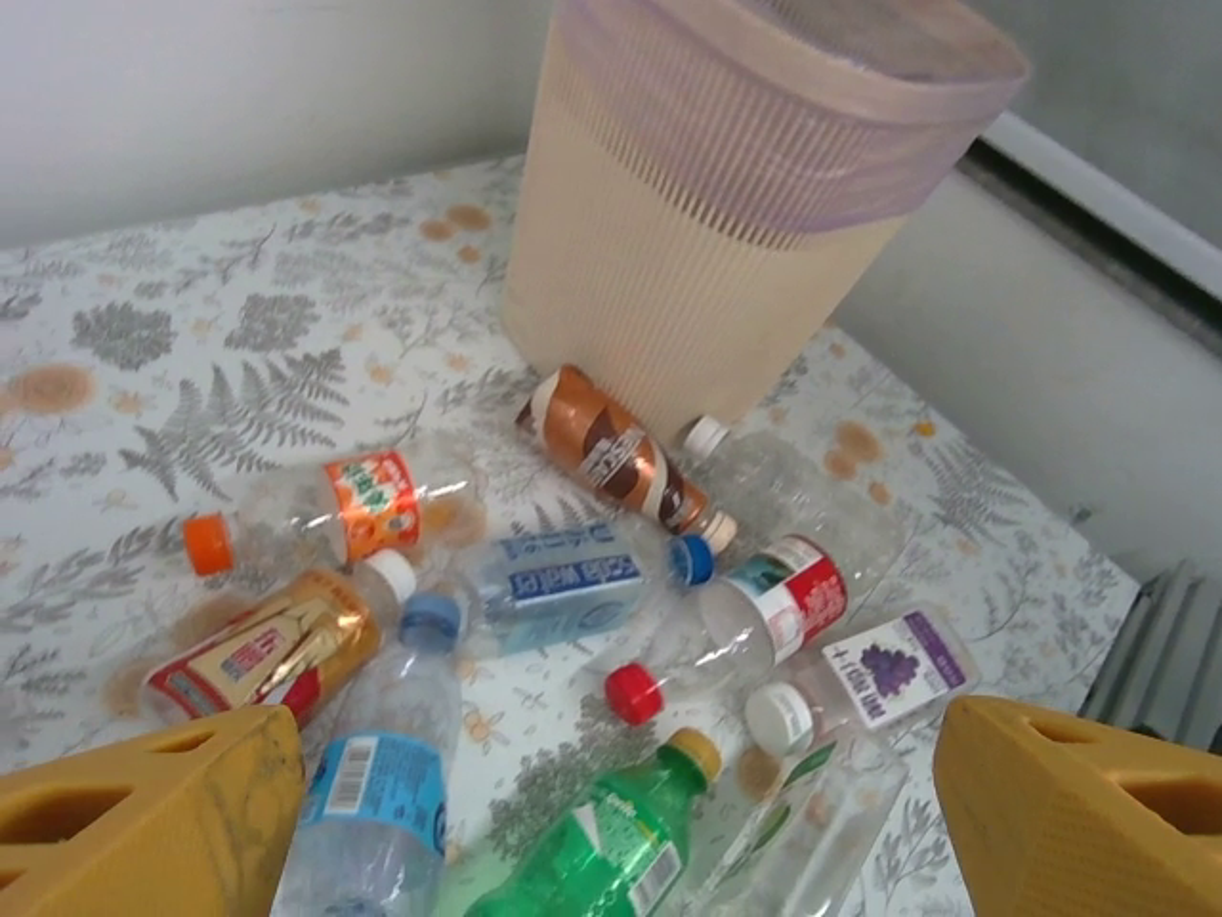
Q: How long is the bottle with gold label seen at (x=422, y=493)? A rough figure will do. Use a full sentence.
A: The longest visible dimension of the bottle with gold label seen at (x=422, y=493) is 0.16 m.
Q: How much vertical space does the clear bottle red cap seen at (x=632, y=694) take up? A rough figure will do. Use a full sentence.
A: The clear bottle red cap seen at (x=632, y=694) rises 0.04 m from the work surface.
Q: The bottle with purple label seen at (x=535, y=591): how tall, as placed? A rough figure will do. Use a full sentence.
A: The bottle with purple label seen at (x=535, y=591) stands 0.06 m high.
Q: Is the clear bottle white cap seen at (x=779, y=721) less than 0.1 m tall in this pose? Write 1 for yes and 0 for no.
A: 1
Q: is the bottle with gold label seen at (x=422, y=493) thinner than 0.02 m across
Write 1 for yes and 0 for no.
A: 0
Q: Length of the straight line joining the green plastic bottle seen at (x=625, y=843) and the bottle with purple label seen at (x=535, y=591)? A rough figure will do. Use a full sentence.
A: Measured point to point, the green plastic bottle seen at (x=625, y=843) and the bottle with purple label seen at (x=535, y=591) are 0.13 m apart.
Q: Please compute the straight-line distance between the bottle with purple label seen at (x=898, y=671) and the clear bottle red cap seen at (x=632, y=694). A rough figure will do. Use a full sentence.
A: The actual distance between the bottle with purple label seen at (x=898, y=671) and the clear bottle red cap seen at (x=632, y=694) is close to 0.17 m.
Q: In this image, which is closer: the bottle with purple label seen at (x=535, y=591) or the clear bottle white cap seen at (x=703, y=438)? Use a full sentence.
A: Of the bottle with purple label seen at (x=535, y=591) and the clear bottle white cap seen at (x=703, y=438), the one in front from the camera's view is the bottle with purple label.
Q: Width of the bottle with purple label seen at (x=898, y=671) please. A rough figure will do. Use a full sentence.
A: The bottle with purple label seen at (x=898, y=671) has a width of 0.05 m.
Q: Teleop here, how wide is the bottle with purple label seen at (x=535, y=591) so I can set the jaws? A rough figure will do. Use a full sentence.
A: The span of the bottle with purple label seen at (x=535, y=591) from edge to edge is 0.06 m.
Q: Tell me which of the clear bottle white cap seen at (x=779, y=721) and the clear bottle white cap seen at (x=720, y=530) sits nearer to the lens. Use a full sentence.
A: Looking at the clear bottle white cap seen at (x=779, y=721) and the clear bottle white cap seen at (x=720, y=530), the camera sits closer to the clear bottle white cap seen at (x=779, y=721).
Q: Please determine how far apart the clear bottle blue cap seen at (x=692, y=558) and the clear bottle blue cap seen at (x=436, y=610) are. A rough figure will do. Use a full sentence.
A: Going straight from the clear bottle blue cap seen at (x=692, y=558) to the clear bottle blue cap seen at (x=436, y=610) covers 0.16 m.
